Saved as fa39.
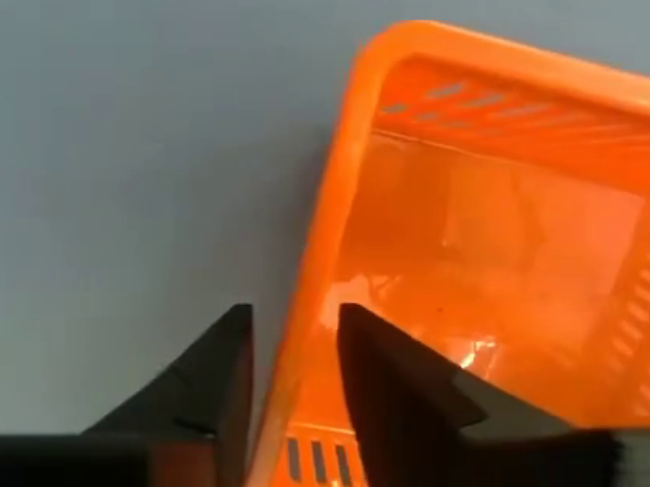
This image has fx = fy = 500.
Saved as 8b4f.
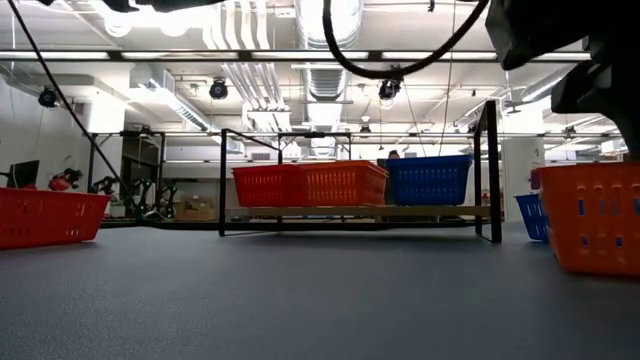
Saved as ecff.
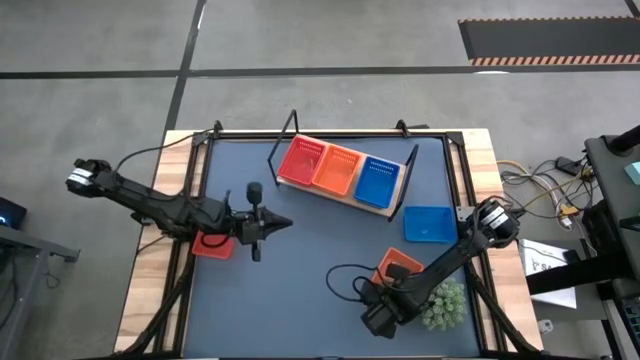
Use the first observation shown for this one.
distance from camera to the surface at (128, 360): 15.9 cm
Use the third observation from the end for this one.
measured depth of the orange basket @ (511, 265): 15.7 cm
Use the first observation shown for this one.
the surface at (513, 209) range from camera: 15.3 cm
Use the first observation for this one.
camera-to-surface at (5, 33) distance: 12.7 cm
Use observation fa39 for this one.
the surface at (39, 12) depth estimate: 12.7 cm
